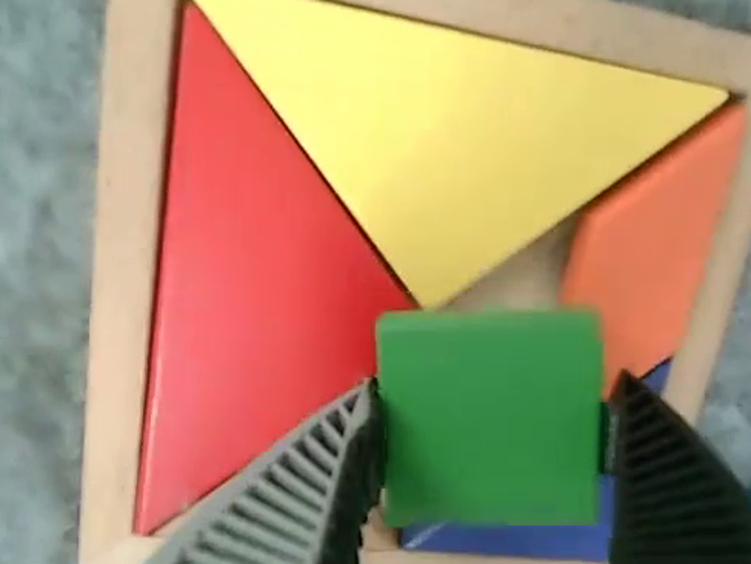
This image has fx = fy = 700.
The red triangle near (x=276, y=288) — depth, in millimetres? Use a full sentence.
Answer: Relative to the camera, the red triangle near (x=276, y=288) sits at a depth of 137mm.
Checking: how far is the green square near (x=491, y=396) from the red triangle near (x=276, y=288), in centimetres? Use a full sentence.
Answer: The distance from the green square near (x=491, y=396) to the red triangle near (x=276, y=288) is 4.8cm.
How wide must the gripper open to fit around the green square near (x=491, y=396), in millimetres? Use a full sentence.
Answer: The width of the green square near (x=491, y=396) is 38mm.
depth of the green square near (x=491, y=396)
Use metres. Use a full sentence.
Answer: Measured from the camera, the green square near (x=491, y=396) is 0.125m away.
